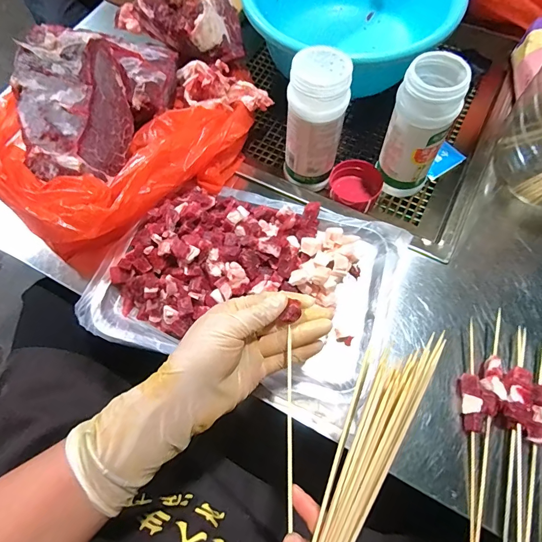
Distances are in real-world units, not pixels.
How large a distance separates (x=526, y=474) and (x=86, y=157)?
524 millimetres

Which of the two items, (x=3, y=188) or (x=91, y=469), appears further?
(x=3, y=188)

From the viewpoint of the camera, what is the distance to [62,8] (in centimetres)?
73.5

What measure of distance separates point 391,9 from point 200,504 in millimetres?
776

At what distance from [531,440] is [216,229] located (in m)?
0.362

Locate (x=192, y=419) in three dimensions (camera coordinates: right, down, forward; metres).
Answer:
(-0.056, 0.107, 0.266)

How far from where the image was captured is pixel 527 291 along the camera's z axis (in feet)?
1.326

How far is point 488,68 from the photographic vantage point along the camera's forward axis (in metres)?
0.538

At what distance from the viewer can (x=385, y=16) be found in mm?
615

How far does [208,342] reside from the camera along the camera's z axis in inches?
10.46

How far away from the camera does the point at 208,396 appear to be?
26.7cm

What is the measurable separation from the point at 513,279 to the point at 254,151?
0.358 metres

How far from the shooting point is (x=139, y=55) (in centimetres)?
47.1

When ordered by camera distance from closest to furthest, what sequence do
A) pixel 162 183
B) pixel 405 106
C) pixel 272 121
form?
pixel 405 106 → pixel 162 183 → pixel 272 121

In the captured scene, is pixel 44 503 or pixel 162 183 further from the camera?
pixel 162 183

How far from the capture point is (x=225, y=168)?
466 millimetres

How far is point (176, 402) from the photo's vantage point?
0.858 feet

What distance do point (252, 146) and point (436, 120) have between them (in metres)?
0.247

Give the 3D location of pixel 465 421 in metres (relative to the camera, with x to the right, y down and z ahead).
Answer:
(0.183, 0.142, 0.348)

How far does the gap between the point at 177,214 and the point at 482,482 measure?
0.389 meters

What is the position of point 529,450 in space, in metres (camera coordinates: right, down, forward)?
(0.237, 0.165, 0.340)

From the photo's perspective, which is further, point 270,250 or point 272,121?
point 272,121

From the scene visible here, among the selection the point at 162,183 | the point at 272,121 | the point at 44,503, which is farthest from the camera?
the point at 272,121
